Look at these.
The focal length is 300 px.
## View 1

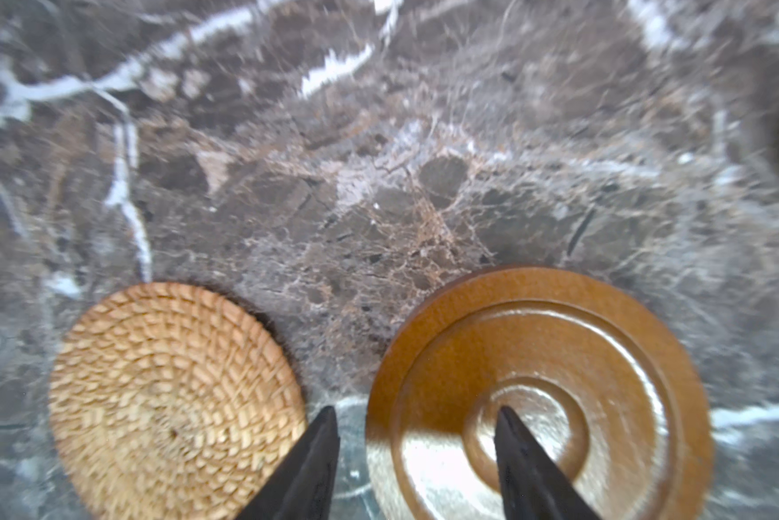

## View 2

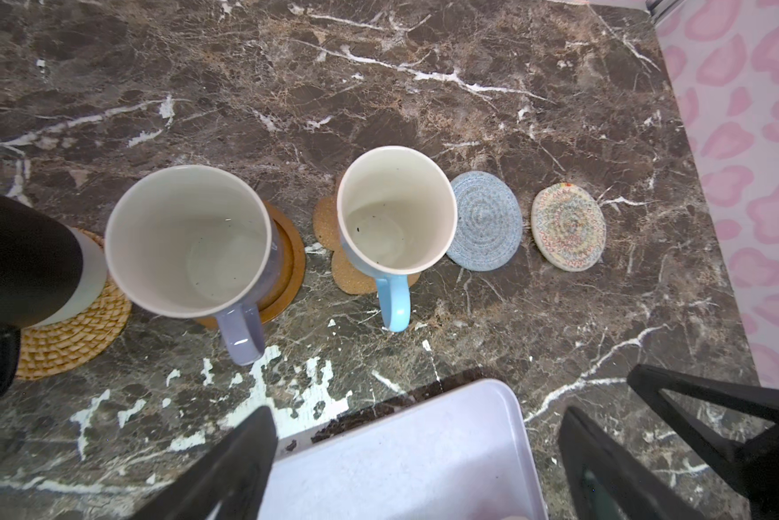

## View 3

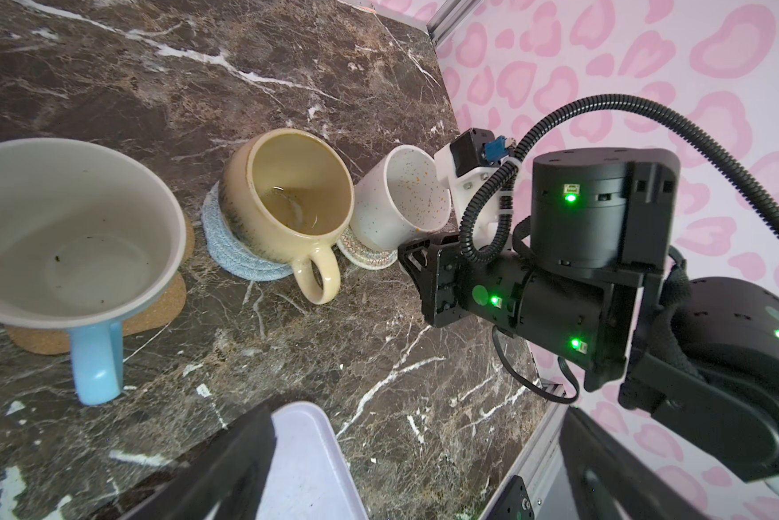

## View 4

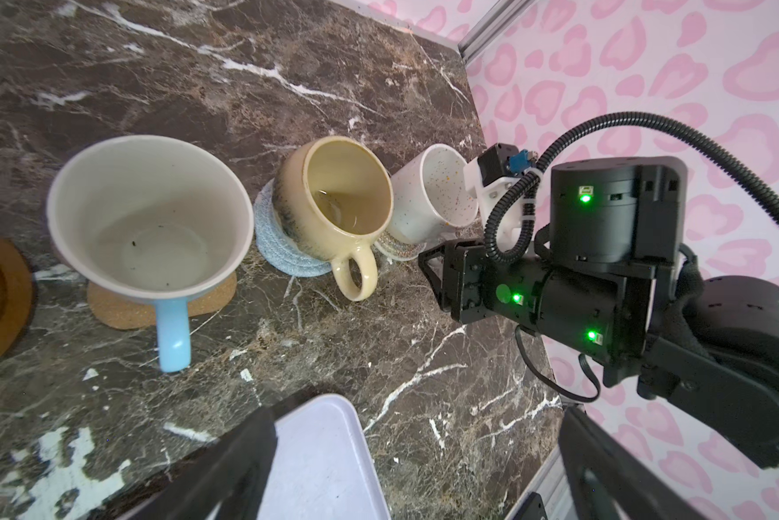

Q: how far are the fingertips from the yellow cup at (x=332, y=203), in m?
I'd put it at 0.274 m.
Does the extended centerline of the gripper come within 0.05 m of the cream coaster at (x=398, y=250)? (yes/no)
no
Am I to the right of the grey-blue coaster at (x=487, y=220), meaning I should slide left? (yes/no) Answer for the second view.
no
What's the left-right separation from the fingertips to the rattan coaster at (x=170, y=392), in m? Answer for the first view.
Approximately 0.093 m to the left.
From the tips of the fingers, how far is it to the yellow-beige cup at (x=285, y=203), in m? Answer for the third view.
Around 0.273 m to the yellow-beige cup at (x=285, y=203).
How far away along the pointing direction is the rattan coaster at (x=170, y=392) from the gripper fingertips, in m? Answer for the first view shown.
0.020 m forward.
